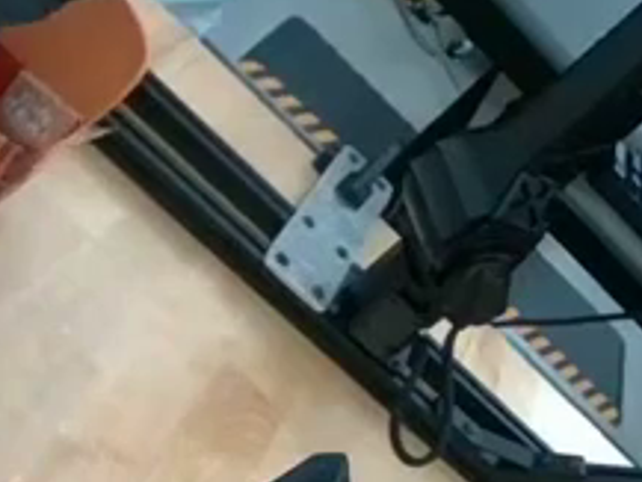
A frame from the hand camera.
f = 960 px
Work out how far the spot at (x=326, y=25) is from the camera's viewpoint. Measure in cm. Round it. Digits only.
298
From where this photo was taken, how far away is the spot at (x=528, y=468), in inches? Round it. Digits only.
24
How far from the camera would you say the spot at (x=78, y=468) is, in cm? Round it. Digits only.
45
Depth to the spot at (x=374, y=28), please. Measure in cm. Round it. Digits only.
321
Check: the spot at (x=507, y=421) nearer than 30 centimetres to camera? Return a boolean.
False
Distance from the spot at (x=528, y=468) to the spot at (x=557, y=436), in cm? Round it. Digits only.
12
